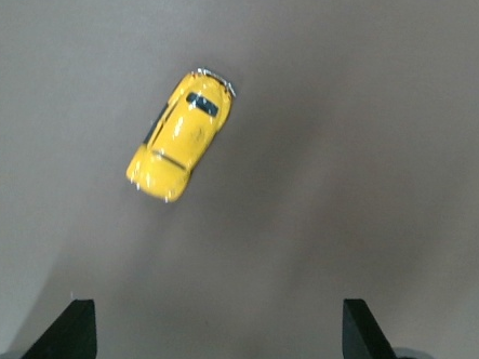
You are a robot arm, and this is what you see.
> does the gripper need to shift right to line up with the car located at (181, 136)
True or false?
False
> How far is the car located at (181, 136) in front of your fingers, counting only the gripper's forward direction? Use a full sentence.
The along-axis distance from the fingertips to the car located at (181, 136) works out to 0.159 meters.
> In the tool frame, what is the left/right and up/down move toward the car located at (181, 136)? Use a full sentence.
To center the car located at (181, 136) on the tool axis, the gripper moves 0.040 meters left and 0.057 meters up.
